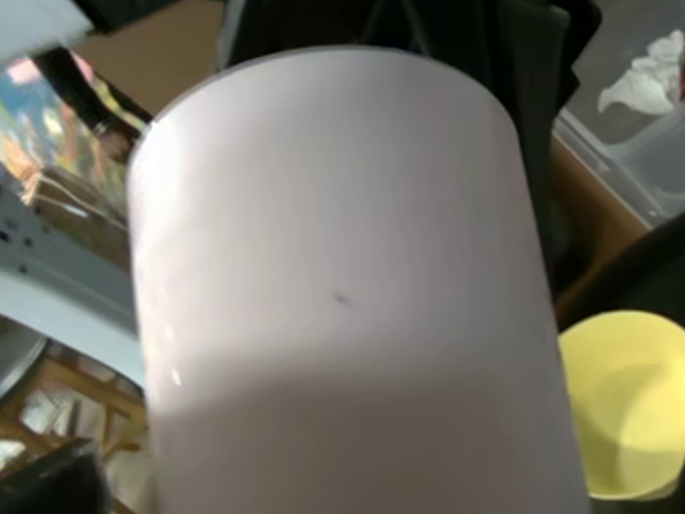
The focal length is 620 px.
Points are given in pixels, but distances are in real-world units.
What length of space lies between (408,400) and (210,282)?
0.031 meters

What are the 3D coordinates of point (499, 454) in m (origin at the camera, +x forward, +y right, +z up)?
(0.078, 0.020, -0.025)

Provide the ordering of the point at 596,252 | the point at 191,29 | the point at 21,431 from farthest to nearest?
1. the point at 21,431
2. the point at 191,29
3. the point at 596,252

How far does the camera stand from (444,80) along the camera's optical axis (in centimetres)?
9.6

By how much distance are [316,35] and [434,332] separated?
3.92 inches

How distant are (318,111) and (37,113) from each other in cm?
253.0

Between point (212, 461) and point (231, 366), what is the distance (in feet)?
0.040

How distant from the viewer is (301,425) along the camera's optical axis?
76mm

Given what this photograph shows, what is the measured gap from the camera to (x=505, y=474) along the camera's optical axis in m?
0.078

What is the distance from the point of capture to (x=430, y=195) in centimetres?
8.7

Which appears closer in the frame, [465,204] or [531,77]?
[465,204]

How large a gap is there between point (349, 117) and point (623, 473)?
0.376 meters

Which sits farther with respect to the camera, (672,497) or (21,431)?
(21,431)

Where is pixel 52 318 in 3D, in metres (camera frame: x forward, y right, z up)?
(0.419, -0.190, -0.041)

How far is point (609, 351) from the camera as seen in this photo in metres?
0.410

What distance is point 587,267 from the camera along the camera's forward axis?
1.614 ft

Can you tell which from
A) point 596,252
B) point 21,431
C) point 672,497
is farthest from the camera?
point 21,431

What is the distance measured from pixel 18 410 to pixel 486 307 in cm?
184.7

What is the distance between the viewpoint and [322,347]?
78mm

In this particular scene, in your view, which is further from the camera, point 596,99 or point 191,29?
point 191,29

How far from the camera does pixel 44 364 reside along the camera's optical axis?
5.070 ft

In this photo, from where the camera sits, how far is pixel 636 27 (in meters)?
0.599

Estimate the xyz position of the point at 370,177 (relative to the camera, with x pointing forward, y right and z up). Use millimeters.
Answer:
(86, 4, 11)
